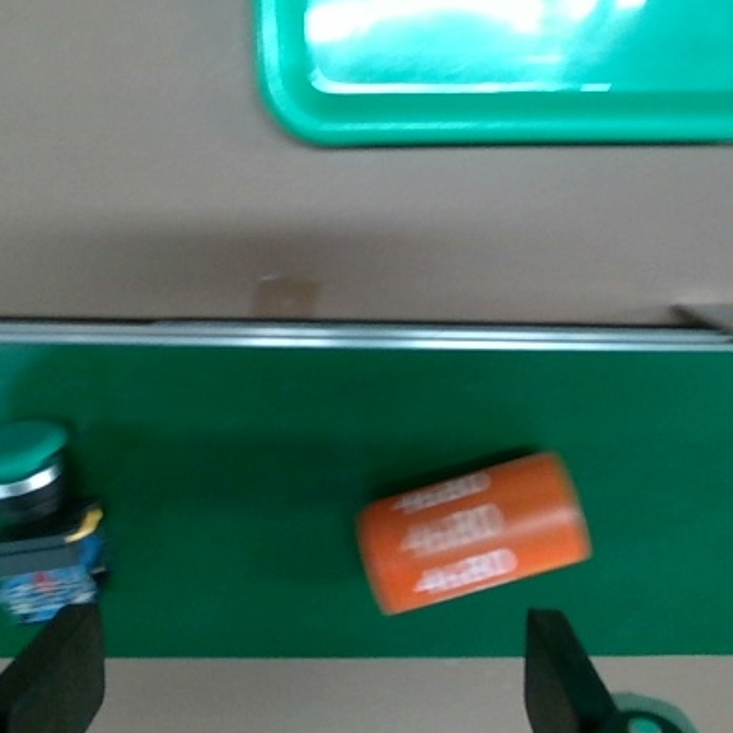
In real life, the orange cylinder is about 9 centimetres long.
The width across the orange cylinder works out to 4 centimetres.
The green button has a depth from the camera of 29 centimetres.
The z-distance from the camera to the orange cylinder is 28 centimetres.
